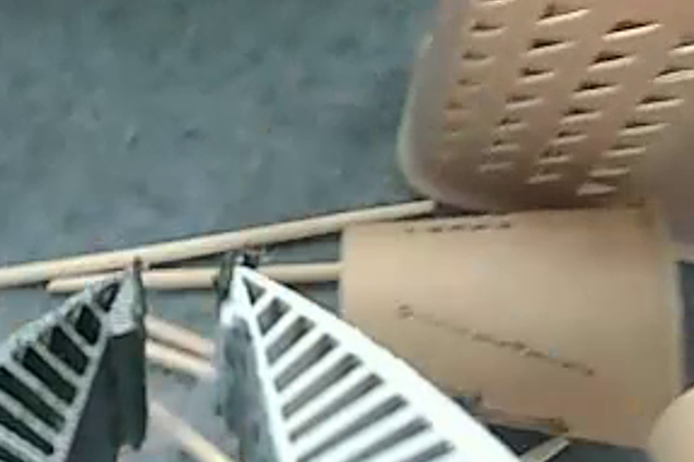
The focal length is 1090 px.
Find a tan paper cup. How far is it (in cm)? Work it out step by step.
Location: (542, 318)
Opposite edges: (508, 217), (516, 425)
Size in the image = sqrt((516 - 508)^2 + (425 - 217)^2) = 208 px
True size: about 5.7 cm
Distance from the camera = focal length * true size / size in the image = 1090 * 5.7 / 208 = 29.9 cm
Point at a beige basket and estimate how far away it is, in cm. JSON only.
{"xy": [622, 30], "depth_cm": 25.7}
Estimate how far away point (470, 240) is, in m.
0.311
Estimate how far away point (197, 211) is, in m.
0.381
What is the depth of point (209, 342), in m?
0.355
